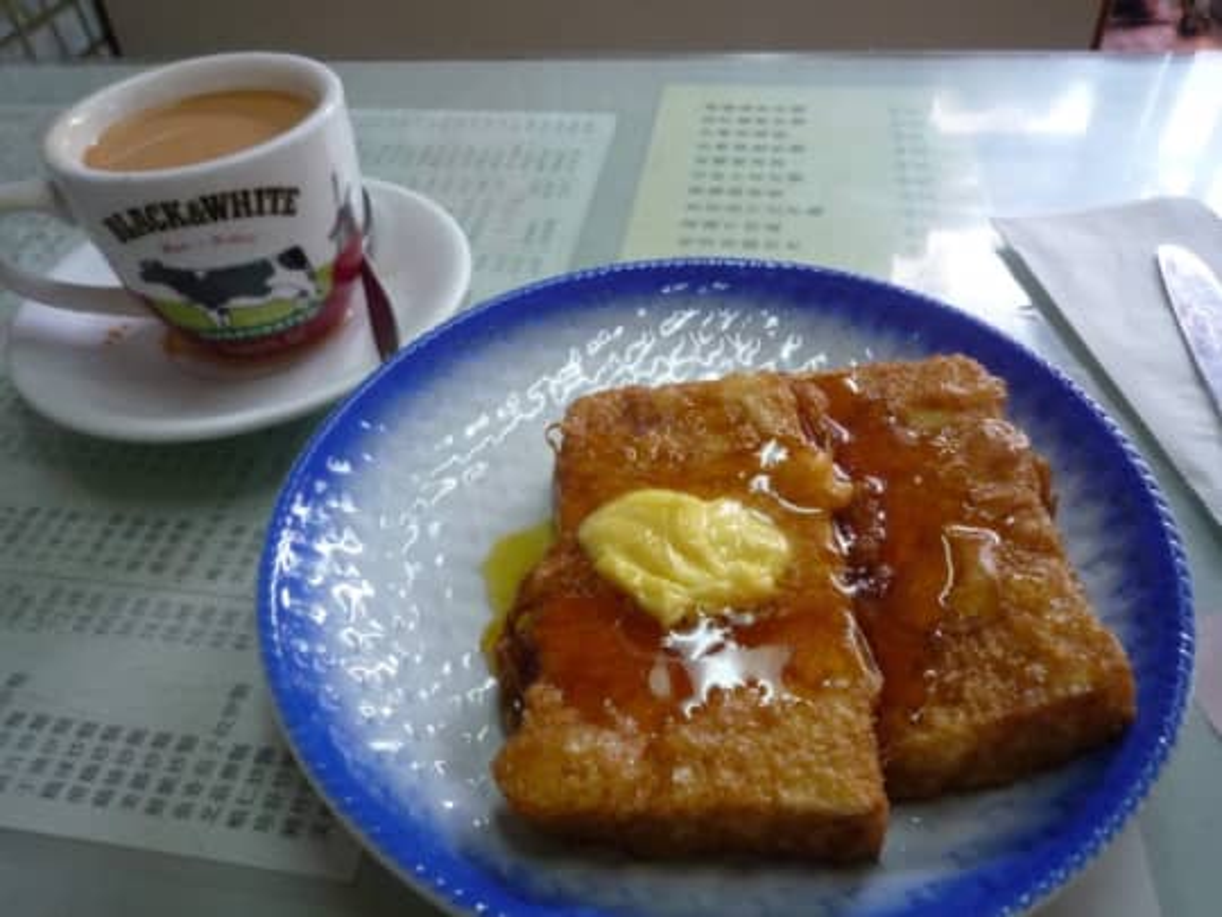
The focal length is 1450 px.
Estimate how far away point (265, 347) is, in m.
0.432
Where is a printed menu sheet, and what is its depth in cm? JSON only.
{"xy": [799, 175], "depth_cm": 53.6}
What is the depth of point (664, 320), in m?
0.420
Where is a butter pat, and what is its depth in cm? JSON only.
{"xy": [684, 553], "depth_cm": 33.0}
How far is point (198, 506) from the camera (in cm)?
40.5
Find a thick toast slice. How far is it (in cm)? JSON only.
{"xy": [702, 682], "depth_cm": 31.3}
